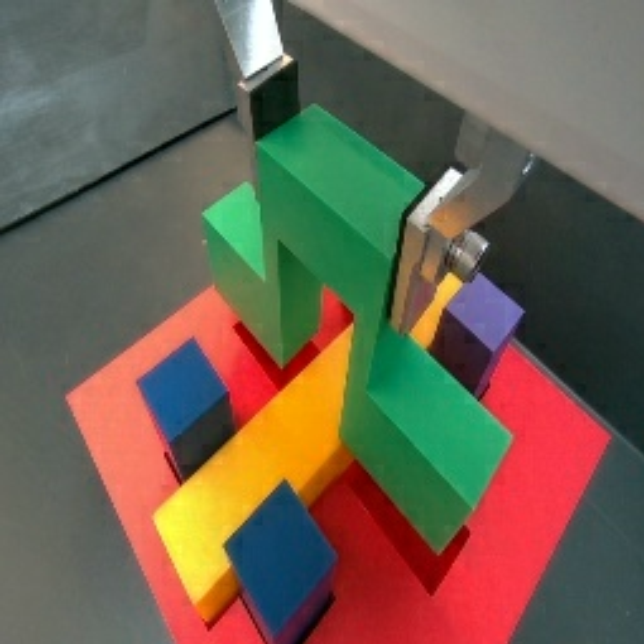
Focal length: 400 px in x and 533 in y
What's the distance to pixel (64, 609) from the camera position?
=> 22.4 centimeters.
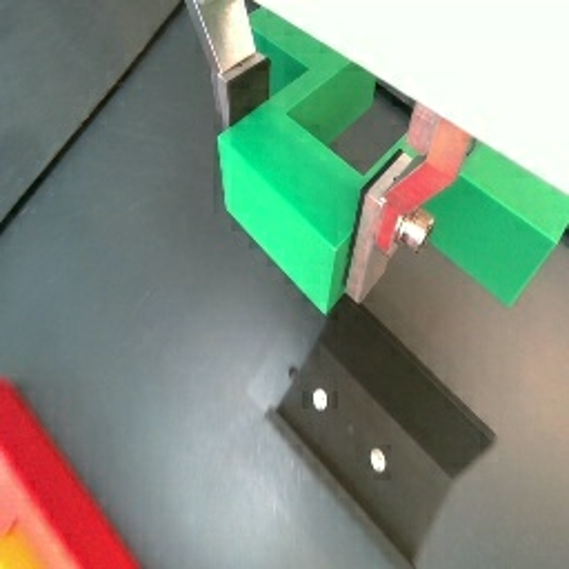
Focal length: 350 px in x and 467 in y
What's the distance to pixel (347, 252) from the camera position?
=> 13.0 centimeters.
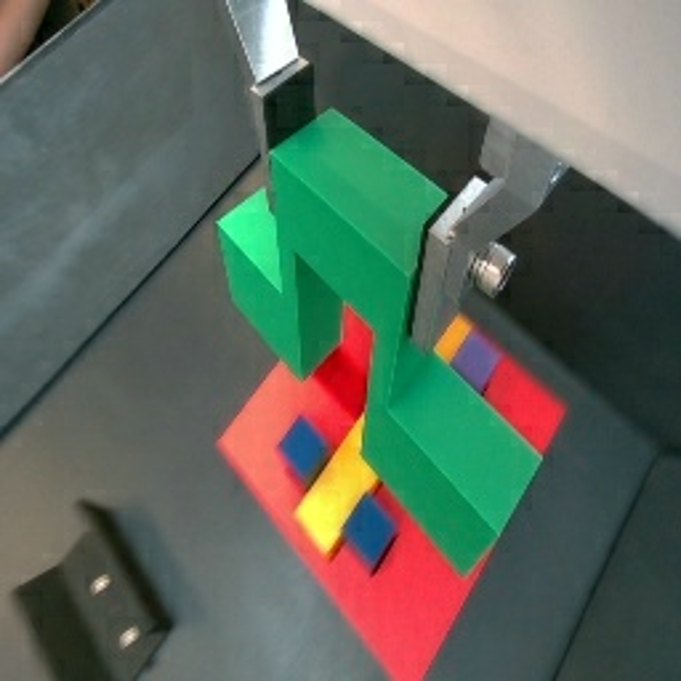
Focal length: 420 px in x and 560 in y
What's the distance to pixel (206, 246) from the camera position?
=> 53.7 centimeters.
